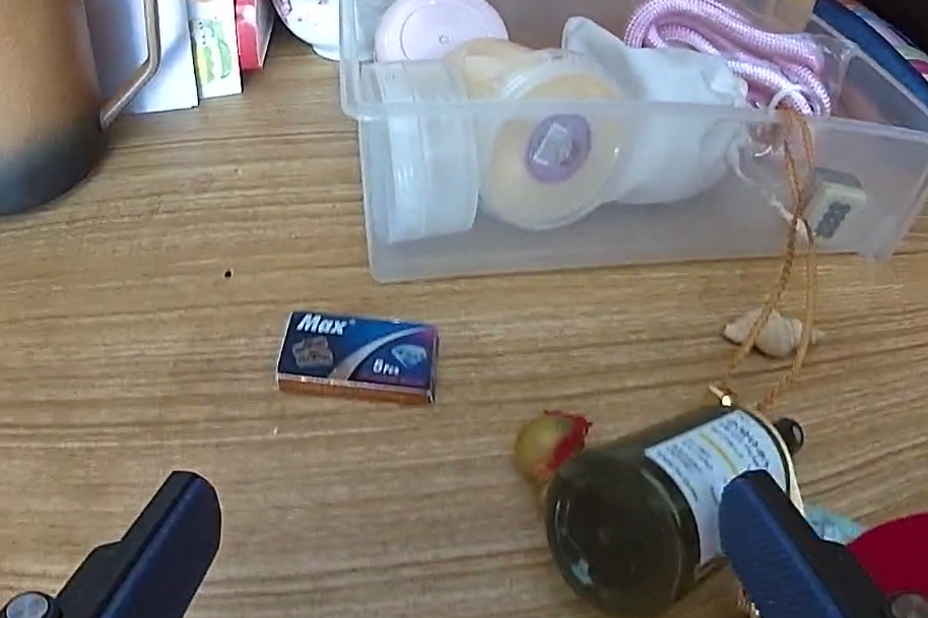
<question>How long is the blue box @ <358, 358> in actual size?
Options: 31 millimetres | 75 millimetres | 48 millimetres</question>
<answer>48 millimetres</answer>
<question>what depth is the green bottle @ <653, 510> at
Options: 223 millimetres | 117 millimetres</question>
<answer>117 millimetres</answer>
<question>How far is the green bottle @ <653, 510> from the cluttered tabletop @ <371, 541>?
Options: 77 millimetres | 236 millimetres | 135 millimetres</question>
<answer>77 millimetres</answer>
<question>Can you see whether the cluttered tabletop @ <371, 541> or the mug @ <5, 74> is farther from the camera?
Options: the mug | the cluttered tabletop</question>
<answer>the mug</answer>
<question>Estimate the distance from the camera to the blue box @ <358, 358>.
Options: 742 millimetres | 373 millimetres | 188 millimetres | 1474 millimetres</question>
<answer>188 millimetres</answer>
